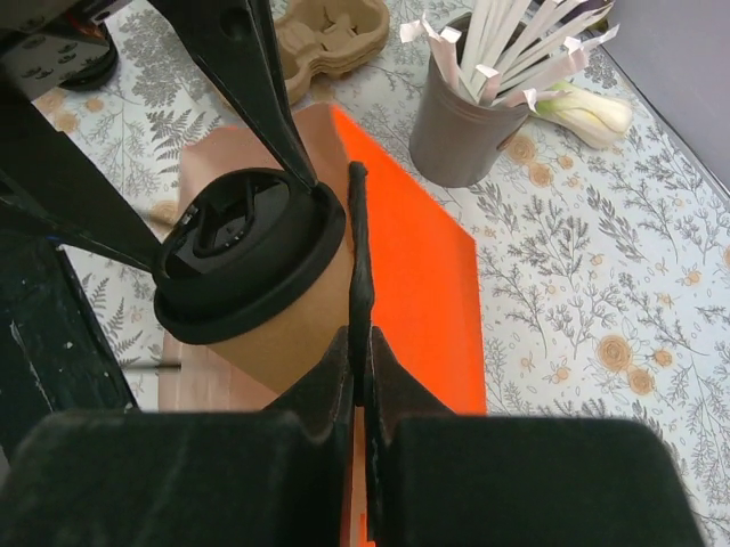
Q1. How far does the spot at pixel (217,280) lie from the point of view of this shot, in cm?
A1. 16

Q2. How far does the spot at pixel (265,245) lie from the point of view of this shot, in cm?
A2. 16

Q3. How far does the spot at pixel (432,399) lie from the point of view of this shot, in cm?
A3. 9

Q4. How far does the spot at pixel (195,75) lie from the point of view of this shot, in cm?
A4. 55

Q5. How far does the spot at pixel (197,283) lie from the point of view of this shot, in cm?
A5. 16

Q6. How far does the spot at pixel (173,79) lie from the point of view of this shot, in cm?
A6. 55

